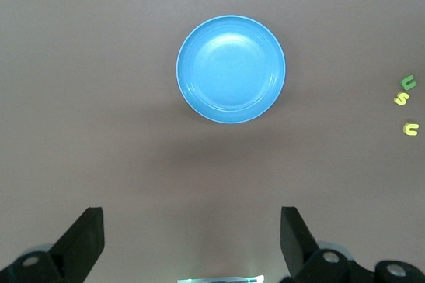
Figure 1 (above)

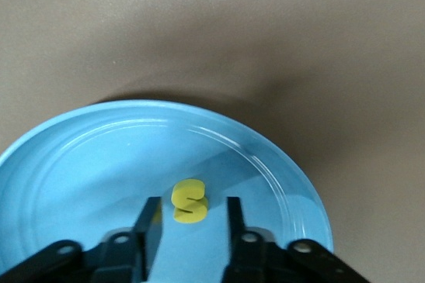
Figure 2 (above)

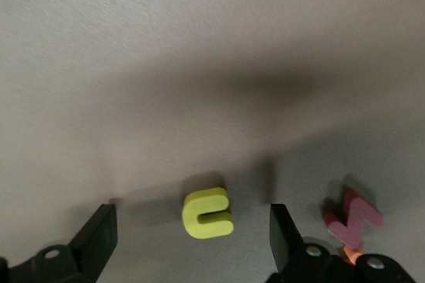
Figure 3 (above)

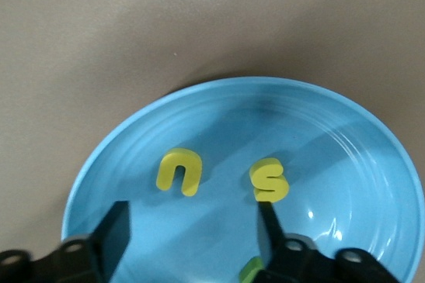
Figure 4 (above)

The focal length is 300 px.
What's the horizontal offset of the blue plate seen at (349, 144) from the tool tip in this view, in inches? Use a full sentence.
The side offset from the fingertips to the blue plate seen at (349, 144) works out to 3.3 inches to the right.
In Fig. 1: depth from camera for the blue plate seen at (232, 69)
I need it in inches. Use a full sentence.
Along the camera's viewing axis, the blue plate seen at (232, 69) is 22.2 inches out.
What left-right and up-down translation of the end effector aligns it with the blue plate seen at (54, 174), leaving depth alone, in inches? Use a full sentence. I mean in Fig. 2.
The lateral and vertical move bringing the gripper in line with the blue plate seen at (54, 174) is 3.1 inches to the left and 0.8 inches up.
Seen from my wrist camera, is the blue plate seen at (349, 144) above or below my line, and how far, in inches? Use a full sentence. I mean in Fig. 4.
In the tool frame, the up-or-down offset from the tool line to the blue plate seen at (349, 144) is 1.5 inches up.
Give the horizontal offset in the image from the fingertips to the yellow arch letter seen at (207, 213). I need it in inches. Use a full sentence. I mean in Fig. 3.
The arm's lateral step to align the jaws with the yellow arch letter seen at (207, 213) is 0.3 inches to the right.
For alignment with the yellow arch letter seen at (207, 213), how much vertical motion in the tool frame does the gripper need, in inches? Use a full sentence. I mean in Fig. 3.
The gripper's vertical error to the yellow arch letter seen at (207, 213), expressed in its own frame, is 0.2 inches up.
